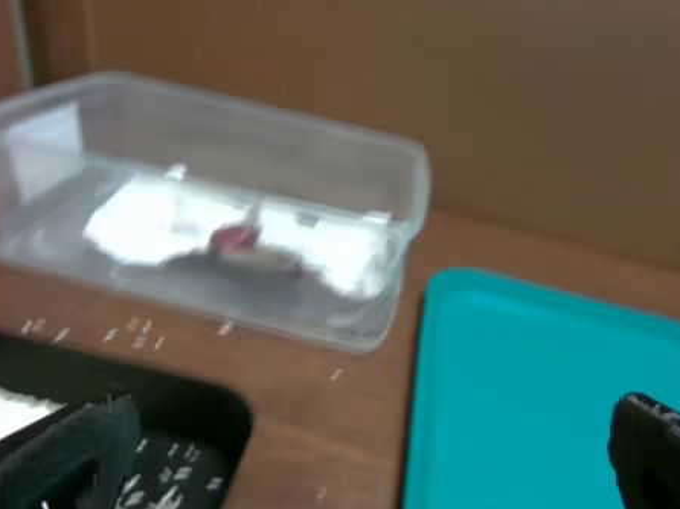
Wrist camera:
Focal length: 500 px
(1) How far in front of the end effector tip, along its axis, is the black tray @ x=189, y=410? Give it in cm.
Solution: 12.4
(2) The black tray @ x=189, y=410, relative to the gripper: left side or right side?
Solution: left
